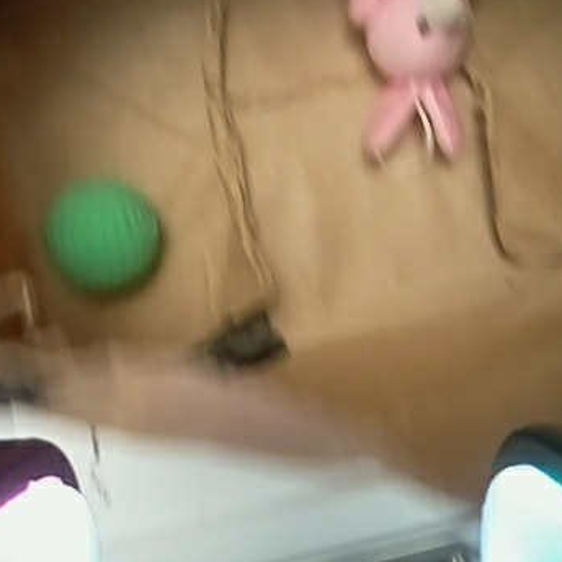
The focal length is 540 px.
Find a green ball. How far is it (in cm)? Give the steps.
Position in the image: (105, 236)
Opposite edges: (44, 237), (160, 237)
Size in pixels = 160 − 44 = 116 px
Real size ≈ 4.5 cm
Distance = focal length × real size / size in pixels = 540 × 4.5 / 116 = 20.9 cm
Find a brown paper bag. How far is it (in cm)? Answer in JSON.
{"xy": [459, 298], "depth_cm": 23.0}
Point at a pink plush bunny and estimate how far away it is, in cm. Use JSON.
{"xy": [414, 18], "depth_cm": 19.9}
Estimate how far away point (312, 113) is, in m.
0.231
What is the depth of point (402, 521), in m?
0.211
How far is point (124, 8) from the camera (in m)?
0.222
